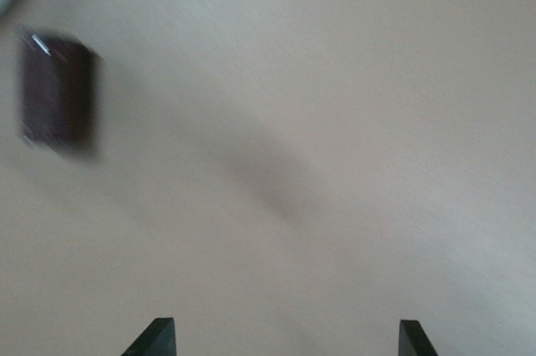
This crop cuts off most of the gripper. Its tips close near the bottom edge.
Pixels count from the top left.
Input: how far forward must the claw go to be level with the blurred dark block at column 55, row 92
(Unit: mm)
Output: 55 millimetres
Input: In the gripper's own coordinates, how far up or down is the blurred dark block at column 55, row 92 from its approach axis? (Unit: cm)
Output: up by 11.6 centimetres
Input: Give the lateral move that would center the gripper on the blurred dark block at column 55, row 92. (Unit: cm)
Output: left by 13.2 centimetres
